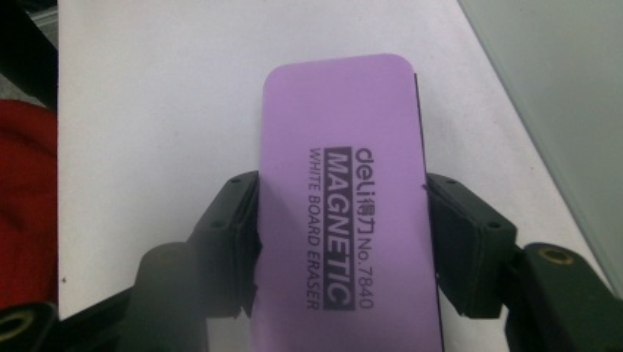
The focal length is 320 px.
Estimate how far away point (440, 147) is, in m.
0.127
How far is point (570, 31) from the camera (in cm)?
10.7
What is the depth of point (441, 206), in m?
0.077
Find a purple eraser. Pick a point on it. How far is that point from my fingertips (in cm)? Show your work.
Where the fingertips would meet: pixel (336, 194), depth ≈ 11.2 cm
Purple eraser: pixel (347, 295), depth ≈ 7.5 cm
Ahead = object depth - fingertip depth = 7.5 - 11.2 = -3.7 cm
Right of the fingertips ≈ 0.0 cm
Down from the fingertips ≈ 2.2 cm
Total distance = sqrt(ahead^2 + right^2 + down^2) = sqrt((-3.7)^2 + 0.0^2 + 2.2^2) = 4.3 cm
